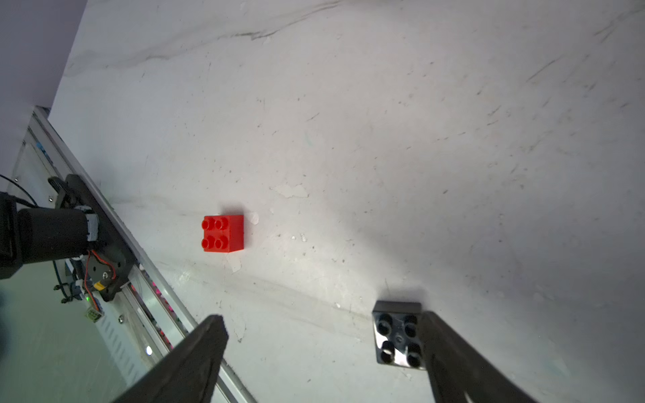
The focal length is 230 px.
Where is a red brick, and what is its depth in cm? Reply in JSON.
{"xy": [223, 233], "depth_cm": 20.7}
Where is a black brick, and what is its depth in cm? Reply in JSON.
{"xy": [398, 335], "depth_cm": 14.5}
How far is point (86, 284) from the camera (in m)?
0.300
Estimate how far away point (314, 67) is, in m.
0.202
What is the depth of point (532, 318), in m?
0.136
